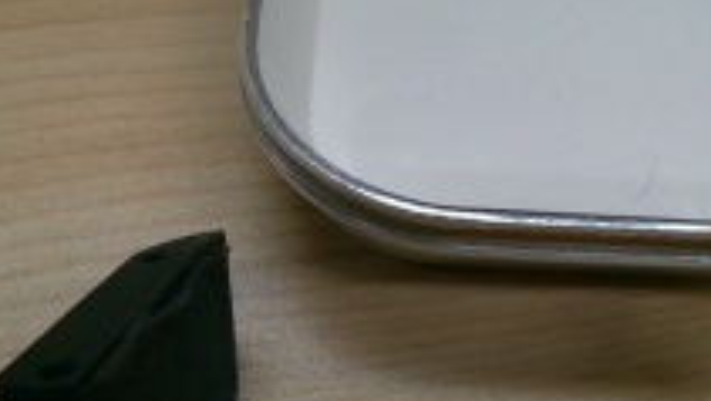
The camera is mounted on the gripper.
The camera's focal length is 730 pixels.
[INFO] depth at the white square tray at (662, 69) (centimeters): 13
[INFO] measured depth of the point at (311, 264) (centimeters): 12
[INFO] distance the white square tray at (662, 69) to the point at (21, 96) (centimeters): 11
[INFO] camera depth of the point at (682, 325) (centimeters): 11
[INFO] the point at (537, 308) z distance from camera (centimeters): 11
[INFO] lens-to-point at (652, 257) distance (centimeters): 10
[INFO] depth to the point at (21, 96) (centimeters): 13
